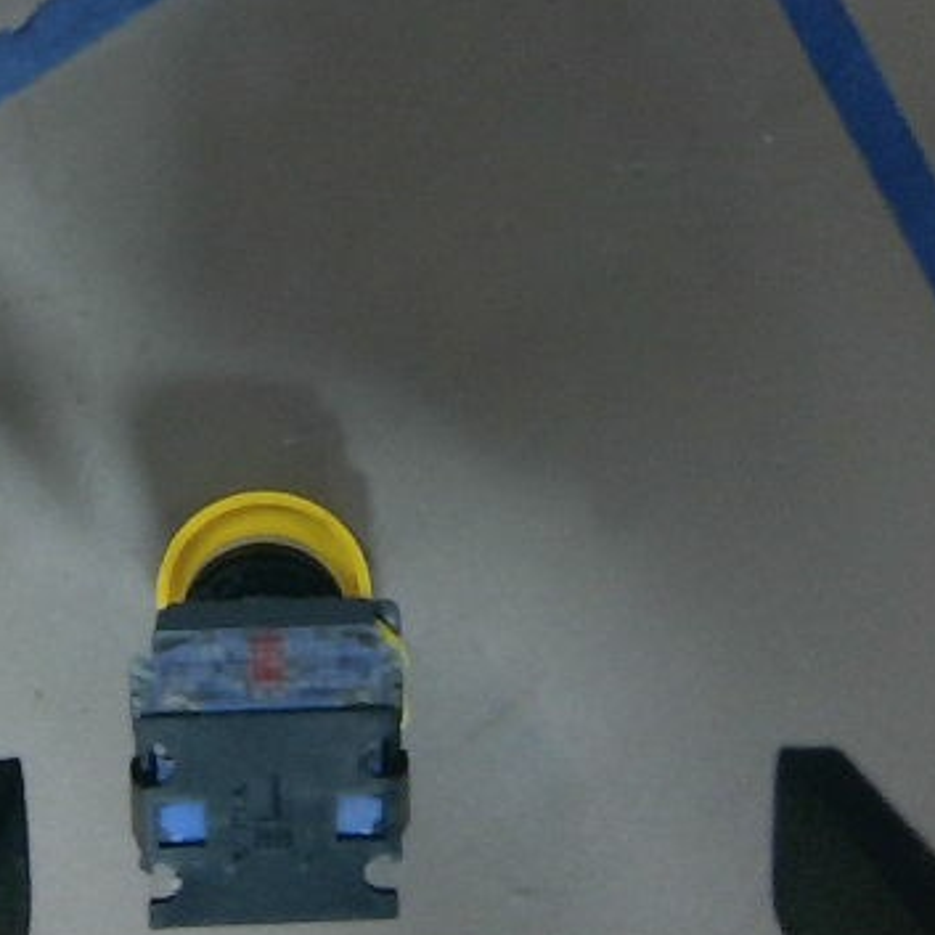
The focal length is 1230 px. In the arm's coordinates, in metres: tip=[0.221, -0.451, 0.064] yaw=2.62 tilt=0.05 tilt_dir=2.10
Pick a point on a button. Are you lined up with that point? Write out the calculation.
Button: at (263, 721)
Going straight down, the gripper lands at: (391, 779)
Error right in the picture ≈ -0.017 m
Error up in the picture ≈ 0.009 m
Picture right, in the arm's axes = (cos(yaw), sin(yaw)) = (cos(2.62), sin(2.62)) = (-0.867, 0.498)
Picture up, in the arm's axes = (-sin(yaw), cos(yaw)) = (-0.498, -0.867)
Move = error right · picture right + error up · picture up = -0.017 · (-0.867, 0.498) + 0.009 · (-0.498, -0.867) = (0.010, -0.016) m
Target = tip + move = (0.221, -0.451) + (0.010, -0.016) = (0.231, -0.467) m
Distance to move = √(0.010² + (-0.016)²) = 0.019 m
Lined up (within 0.02 m)? 0.019 < 0.02, so yes
